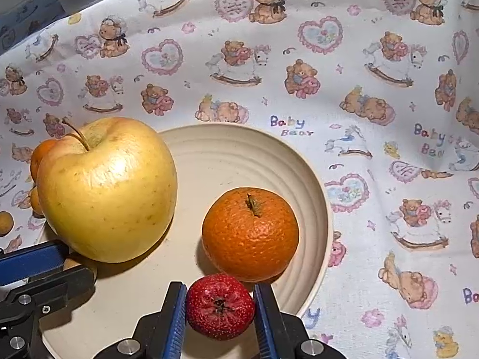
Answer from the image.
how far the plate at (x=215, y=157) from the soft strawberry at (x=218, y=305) approximately 5.3 inches
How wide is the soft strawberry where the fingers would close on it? approximately 1.1 inches
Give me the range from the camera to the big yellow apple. approximately 5.5 inches
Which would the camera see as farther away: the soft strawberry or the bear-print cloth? the bear-print cloth
